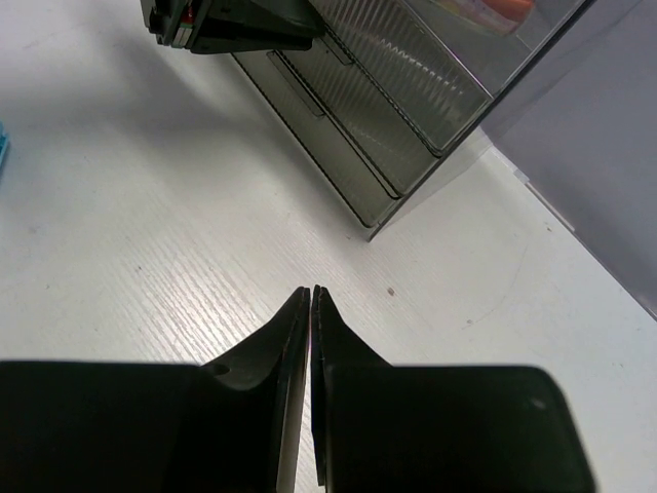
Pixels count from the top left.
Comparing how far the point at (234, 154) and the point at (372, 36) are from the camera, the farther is the point at (234, 154).
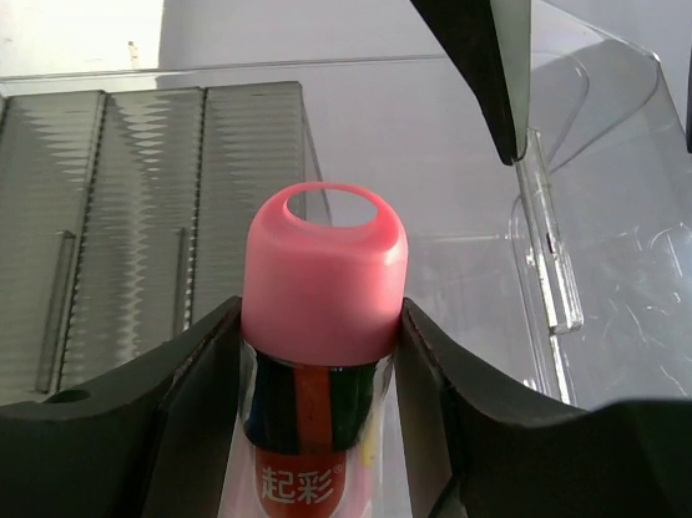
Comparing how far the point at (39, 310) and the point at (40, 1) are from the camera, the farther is the point at (40, 1).
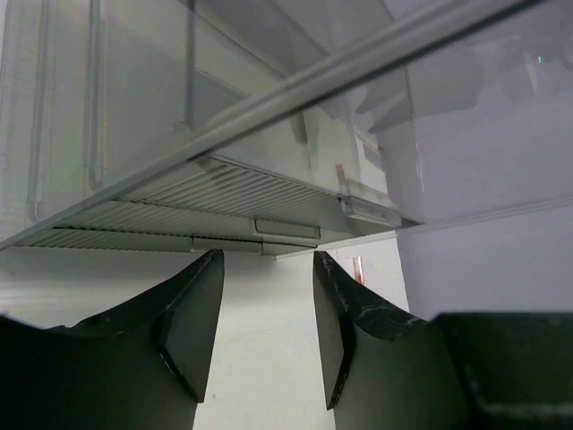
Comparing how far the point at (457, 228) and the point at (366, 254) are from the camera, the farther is the point at (457, 228).
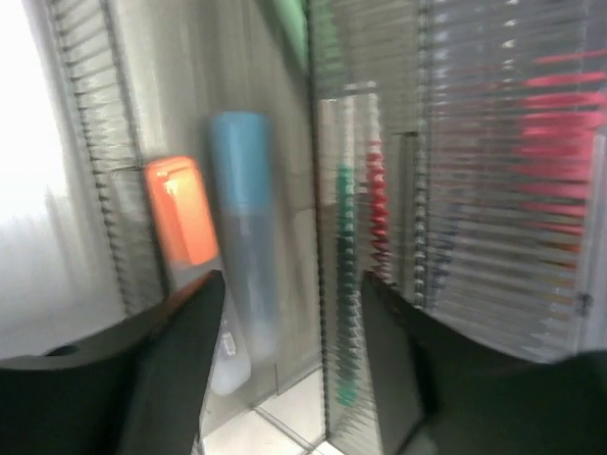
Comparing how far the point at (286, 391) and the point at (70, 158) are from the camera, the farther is the point at (286, 391).
